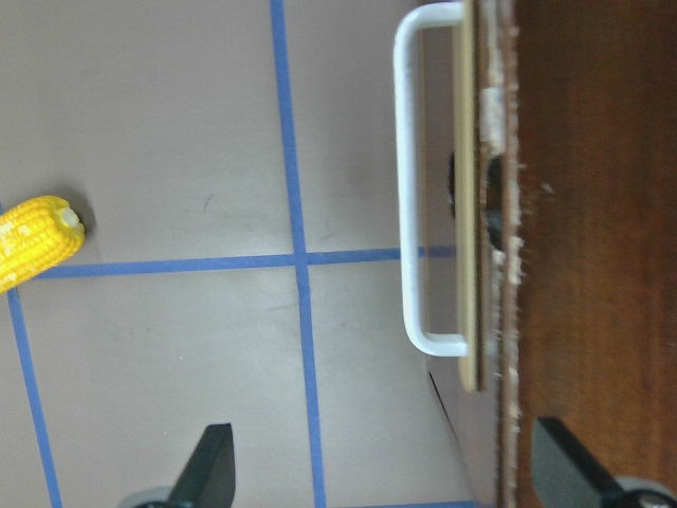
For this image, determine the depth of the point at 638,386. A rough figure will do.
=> 0.20 m
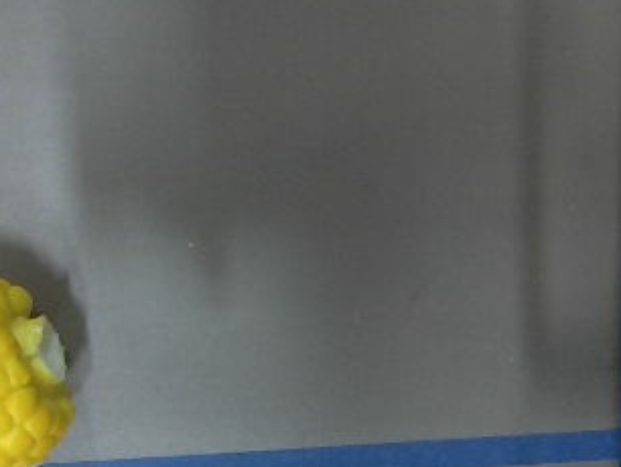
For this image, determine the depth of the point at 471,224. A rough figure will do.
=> 0.27 m
